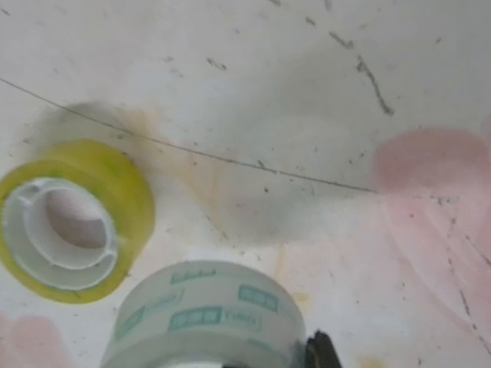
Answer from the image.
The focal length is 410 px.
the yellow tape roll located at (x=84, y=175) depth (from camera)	11.7 cm.
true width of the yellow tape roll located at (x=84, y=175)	4.9 cm.
